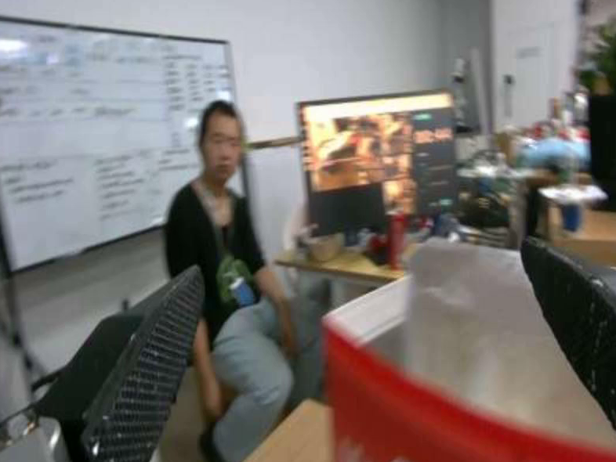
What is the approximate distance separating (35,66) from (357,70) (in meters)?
3.030

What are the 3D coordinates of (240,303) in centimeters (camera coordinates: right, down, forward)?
(-29.9, 24.6, 174.4)

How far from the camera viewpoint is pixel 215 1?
9.057 ft

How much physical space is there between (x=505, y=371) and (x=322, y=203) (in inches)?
40.30

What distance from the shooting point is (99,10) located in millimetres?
2186

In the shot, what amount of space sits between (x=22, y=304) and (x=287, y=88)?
2.206 meters

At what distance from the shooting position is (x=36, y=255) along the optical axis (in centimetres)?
191.2

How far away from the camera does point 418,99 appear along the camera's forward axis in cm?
142.5

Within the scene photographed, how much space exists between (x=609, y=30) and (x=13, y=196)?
6116 mm

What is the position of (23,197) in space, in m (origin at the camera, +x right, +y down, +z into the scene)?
(-1.348, -0.119, 1.870)

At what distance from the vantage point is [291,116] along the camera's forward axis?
336.4cm

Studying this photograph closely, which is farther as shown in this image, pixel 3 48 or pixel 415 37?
pixel 415 37

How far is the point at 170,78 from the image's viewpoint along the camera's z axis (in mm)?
2430

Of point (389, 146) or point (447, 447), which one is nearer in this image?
point (447, 447)

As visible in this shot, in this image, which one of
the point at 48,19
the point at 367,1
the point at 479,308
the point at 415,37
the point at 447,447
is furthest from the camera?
the point at 415,37

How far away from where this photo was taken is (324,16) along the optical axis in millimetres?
3704

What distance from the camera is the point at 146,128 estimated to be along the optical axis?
2.315 m

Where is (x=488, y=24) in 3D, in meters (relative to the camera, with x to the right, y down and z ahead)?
(2.606, -2.231, 5.336)

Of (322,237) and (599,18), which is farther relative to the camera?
(599,18)

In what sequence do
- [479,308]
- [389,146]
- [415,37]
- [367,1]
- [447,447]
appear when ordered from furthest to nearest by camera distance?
[415,37] > [367,1] > [389,146] > [479,308] > [447,447]

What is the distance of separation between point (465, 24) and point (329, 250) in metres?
5.199

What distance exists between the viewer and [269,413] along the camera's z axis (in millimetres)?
1478

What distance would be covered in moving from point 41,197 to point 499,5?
5477 millimetres
